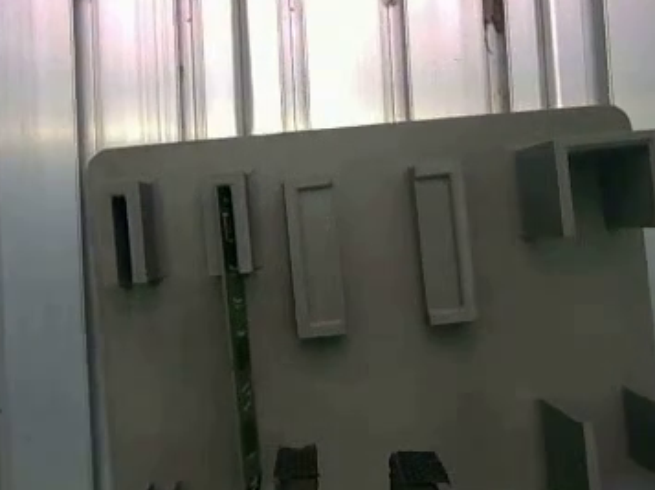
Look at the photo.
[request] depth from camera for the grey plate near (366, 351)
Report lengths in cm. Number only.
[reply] 27.3
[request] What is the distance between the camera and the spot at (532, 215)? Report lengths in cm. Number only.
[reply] 26.4
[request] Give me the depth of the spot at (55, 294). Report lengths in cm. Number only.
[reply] 27.4
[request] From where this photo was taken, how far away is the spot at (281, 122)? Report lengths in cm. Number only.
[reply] 27.8
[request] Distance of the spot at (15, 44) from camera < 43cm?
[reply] yes
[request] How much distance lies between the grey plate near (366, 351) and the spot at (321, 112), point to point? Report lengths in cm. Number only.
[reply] 9.2
